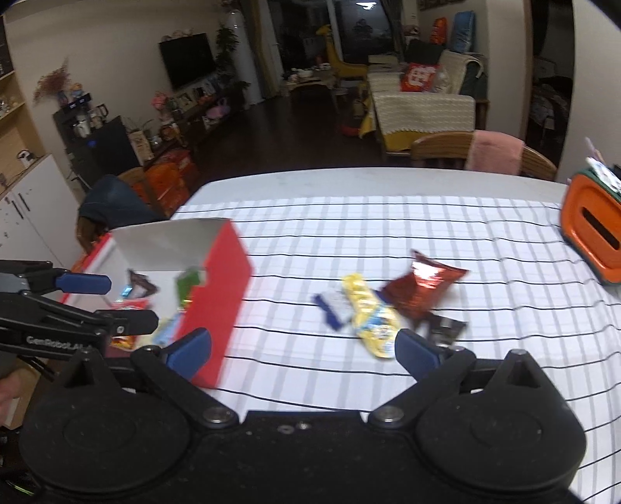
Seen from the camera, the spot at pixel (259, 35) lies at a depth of 3.45 m.
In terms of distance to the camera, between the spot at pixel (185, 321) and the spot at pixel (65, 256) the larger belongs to the spot at pixel (65, 256).
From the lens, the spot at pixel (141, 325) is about 0.17 m away.
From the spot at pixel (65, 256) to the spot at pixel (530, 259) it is 2.27 m.
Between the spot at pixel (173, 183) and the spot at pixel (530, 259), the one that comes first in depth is the spot at pixel (530, 259).
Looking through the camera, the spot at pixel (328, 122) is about 2.83 m away.
